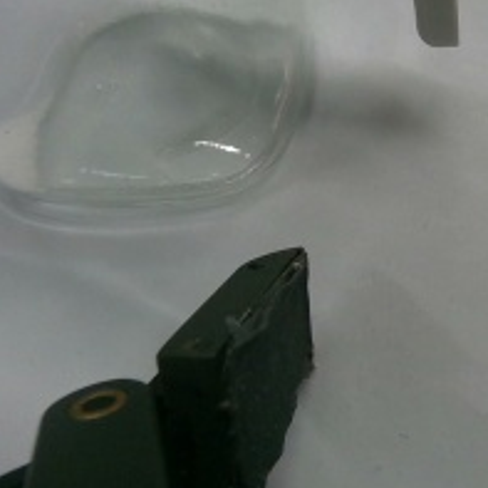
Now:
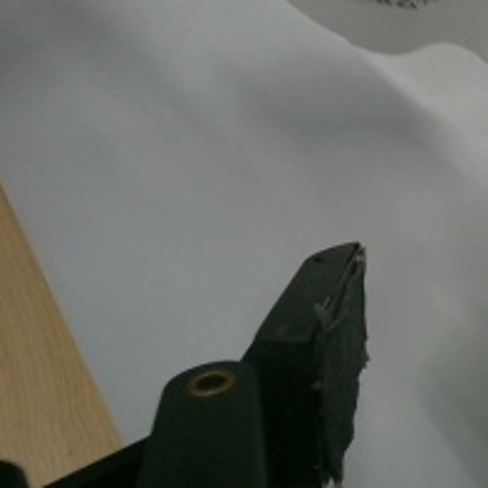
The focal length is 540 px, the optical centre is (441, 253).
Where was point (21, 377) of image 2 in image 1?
out of view
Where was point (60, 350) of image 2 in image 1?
out of view
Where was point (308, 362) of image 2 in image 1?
on the gripper
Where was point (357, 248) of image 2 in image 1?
on the gripper
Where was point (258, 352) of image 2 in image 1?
on the gripper
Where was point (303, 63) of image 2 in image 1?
out of view
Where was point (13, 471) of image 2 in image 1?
on the gripper
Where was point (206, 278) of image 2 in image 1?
out of view
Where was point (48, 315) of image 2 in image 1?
out of view
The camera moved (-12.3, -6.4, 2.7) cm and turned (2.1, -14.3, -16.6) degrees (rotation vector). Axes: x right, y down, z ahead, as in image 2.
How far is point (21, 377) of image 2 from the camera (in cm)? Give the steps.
Match in image 1: out of view, so can't triangulate
Estimated depth ≈ 14.3 cm
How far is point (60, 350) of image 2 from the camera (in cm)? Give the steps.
Match in image 1: out of view, so can't triangulate
Estimated depth ≈ 14.4 cm
